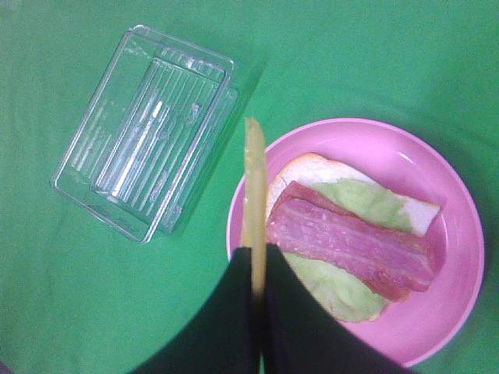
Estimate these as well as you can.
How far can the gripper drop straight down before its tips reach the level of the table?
approximately 9.9 inches

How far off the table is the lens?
approximately 14.5 inches

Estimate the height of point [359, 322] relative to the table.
approximately 1.1 inches

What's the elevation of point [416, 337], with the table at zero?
approximately 0.8 inches

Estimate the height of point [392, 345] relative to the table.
approximately 0.7 inches

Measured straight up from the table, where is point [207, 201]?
approximately 0.0 inches

